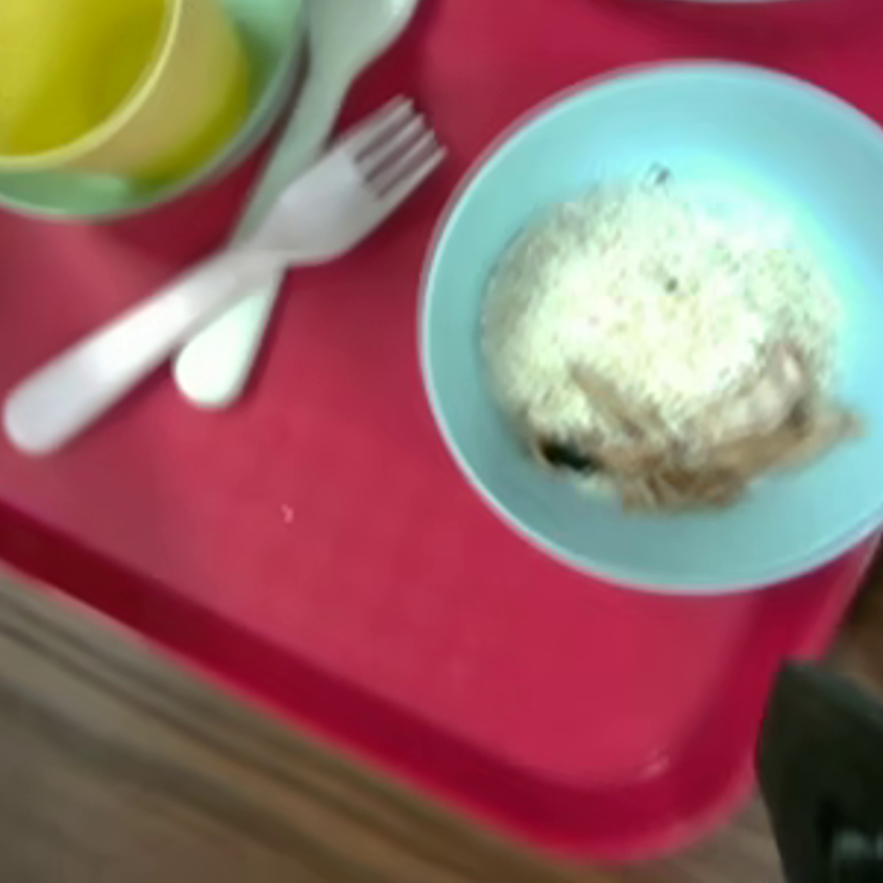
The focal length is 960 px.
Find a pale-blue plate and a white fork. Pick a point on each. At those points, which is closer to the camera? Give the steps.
Pale-blue plate: at (755, 136), depth: about 22.6 cm
White fork: at (335, 203), depth: about 26.7 cm
Depths: 22.6 < 26.7
Answer: pale-blue plate
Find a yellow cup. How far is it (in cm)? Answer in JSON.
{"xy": [42, 22], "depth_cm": 23.9}
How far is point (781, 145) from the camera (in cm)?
22.3
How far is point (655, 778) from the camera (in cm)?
26.2
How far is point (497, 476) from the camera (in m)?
0.23
